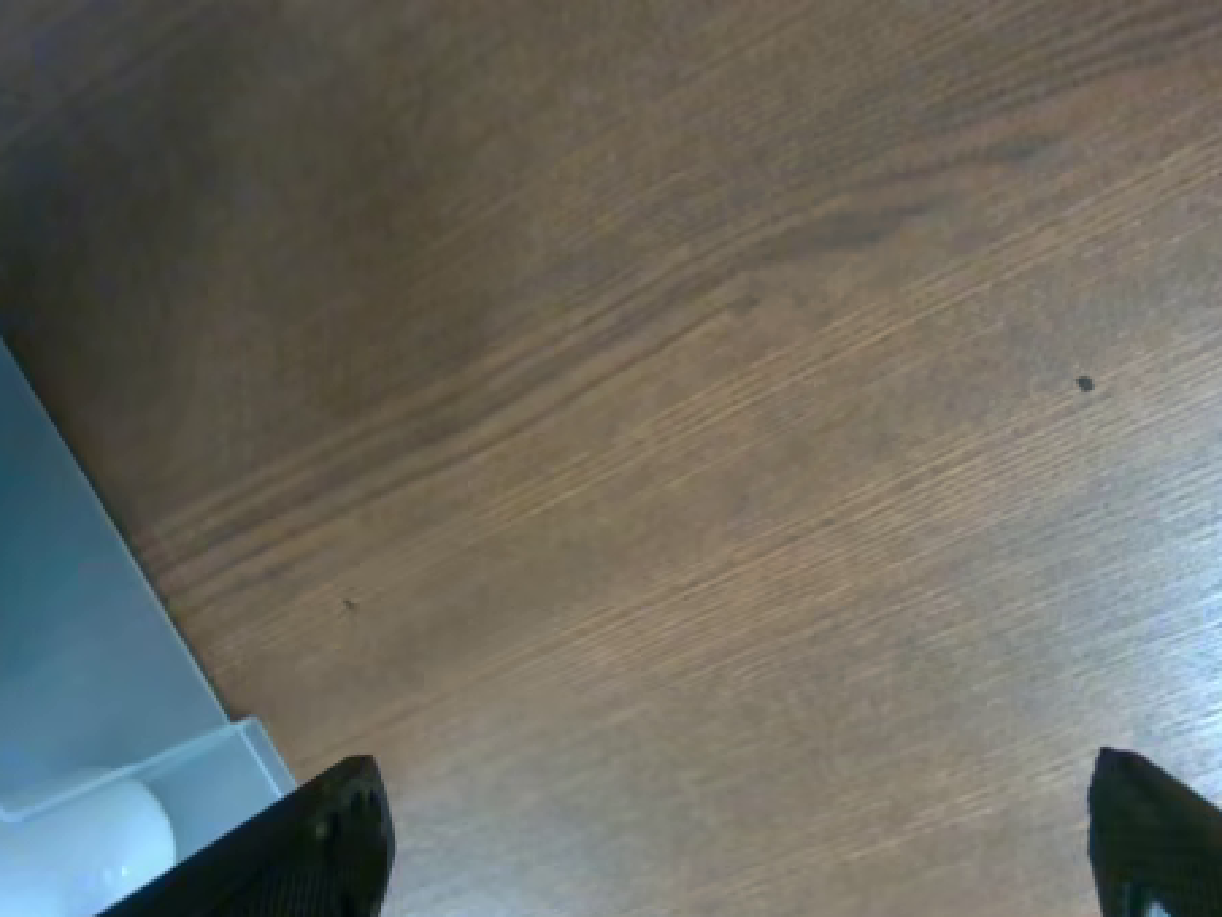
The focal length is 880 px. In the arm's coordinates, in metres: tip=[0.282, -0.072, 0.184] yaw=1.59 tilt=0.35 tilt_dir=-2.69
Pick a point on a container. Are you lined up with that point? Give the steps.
Container: pixel (63, 769)
Spot straight below the gripper: (814, 528)
Error right in the image ≈ -0.293 m
Error up in the image ≈ -0.104 m
Image right, in the arm's axes = (cos(yaw), sin(yaw)) = (cos(1.59), sin(1.59)) = (-0.019, 1.000)
Image up, in the arm's axes = (-sin(yaw), cos(yaw)) = (-1.000, -0.019)
Move = error right × image right + error up × image up = -0.293 × (-0.019, 1.000) + (-0.104) × (-1.000, -0.019) = (0.110, -0.291) m
Goal = tip + move = (0.282, -0.072) + (0.110, -0.291) = (0.392, -0.363) m
Distance to move = √(0.110² + (-0.291)²) = 0.311 m
Lined up (within 0.02 m)? 0.311 ≥ 0.02, so no
